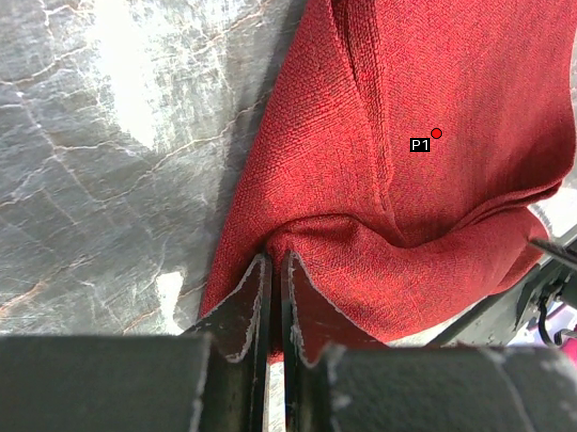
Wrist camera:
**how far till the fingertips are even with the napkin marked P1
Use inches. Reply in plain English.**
The gripper's remaining advance to be level with the napkin marked P1 is 2.8 inches.

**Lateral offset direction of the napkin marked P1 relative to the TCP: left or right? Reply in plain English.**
The side of the gripper that the napkin marked P1 is on is the right.

